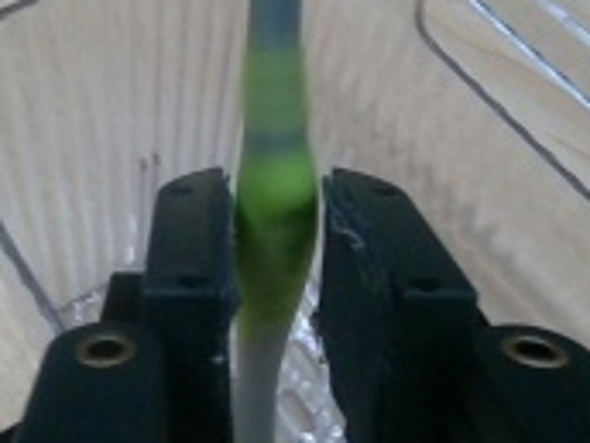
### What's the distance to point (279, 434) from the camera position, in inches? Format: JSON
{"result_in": 7.6}

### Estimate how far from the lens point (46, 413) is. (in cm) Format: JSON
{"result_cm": 6.0}

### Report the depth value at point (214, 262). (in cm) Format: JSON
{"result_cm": 8.1}

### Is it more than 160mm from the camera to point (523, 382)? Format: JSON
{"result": false}

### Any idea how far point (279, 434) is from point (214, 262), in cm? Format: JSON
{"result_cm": 12.4}

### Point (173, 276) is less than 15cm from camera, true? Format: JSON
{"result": true}

